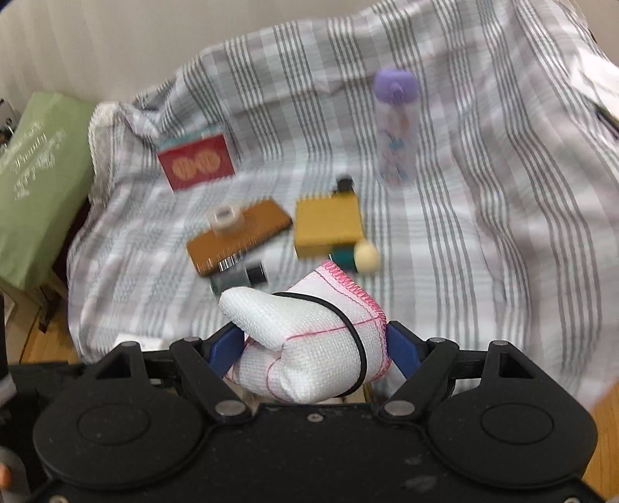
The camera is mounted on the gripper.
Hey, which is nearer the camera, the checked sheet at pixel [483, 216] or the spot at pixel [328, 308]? The spot at pixel [328, 308] sits closer.
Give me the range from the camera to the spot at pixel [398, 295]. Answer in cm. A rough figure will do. The depth is 31 cm.
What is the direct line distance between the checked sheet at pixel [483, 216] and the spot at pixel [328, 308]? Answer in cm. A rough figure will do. The distance is about 32 cm.
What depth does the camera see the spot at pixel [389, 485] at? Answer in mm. Maybe 36 mm.
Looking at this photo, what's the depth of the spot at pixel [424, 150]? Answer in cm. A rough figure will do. Estimated at 45 cm.
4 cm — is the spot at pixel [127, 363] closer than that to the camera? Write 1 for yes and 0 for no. 0
